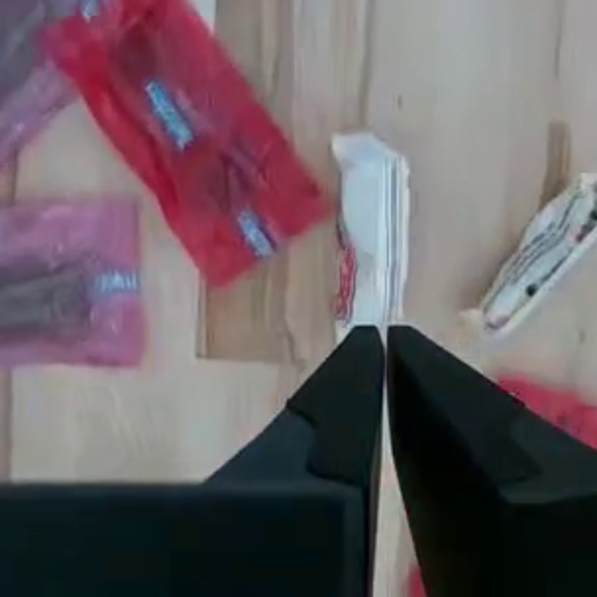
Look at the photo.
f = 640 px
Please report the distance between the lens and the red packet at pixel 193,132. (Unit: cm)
It's roughly 24.0 cm from the lens.
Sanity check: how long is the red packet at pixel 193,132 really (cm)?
Estimated 11.3 cm.
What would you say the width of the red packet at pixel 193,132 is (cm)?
Maybe 5.3 cm.
